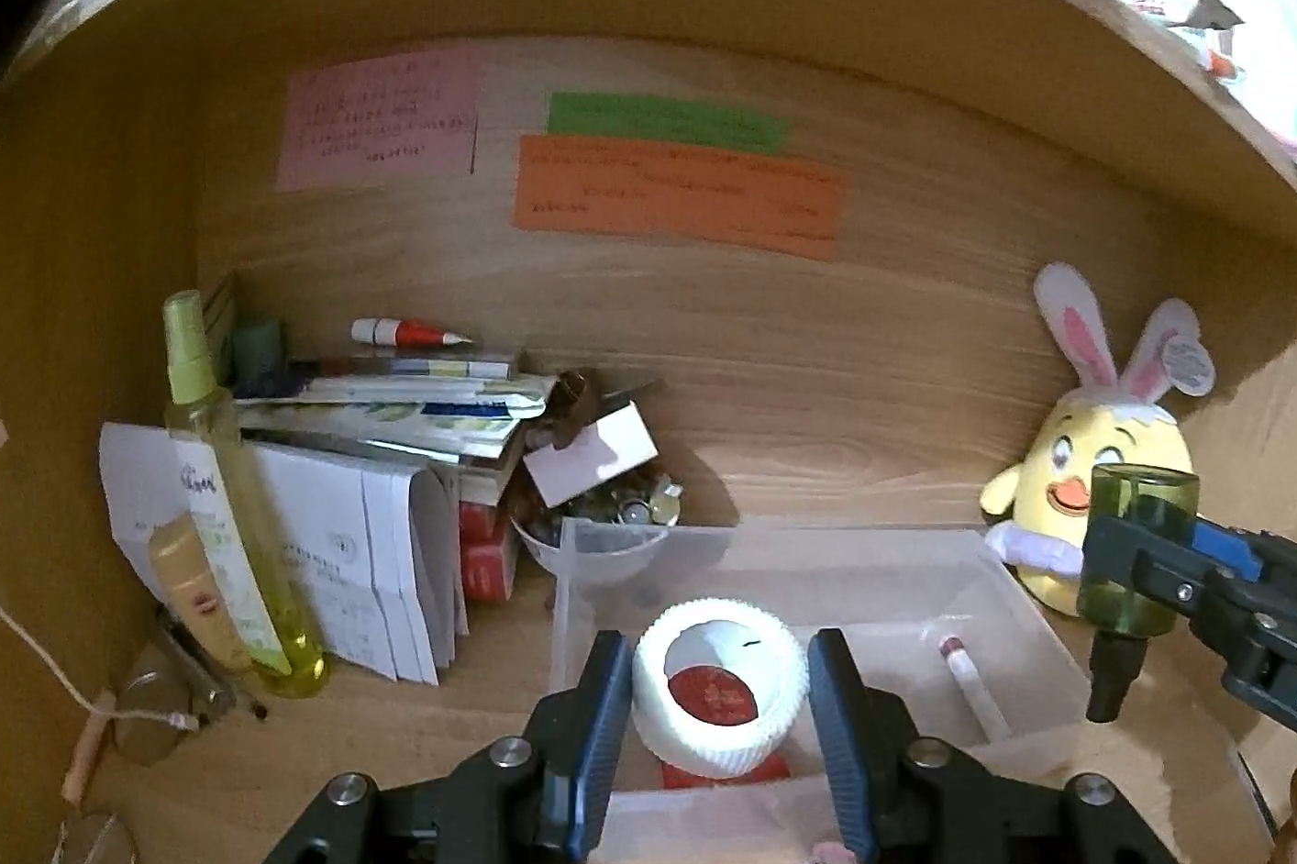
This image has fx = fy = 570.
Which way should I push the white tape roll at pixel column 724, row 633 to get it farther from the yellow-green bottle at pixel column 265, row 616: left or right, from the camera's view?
right

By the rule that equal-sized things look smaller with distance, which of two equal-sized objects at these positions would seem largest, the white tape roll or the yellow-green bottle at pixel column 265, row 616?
the white tape roll

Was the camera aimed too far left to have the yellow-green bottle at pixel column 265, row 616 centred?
no

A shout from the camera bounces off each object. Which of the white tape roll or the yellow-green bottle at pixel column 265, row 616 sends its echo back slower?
the yellow-green bottle

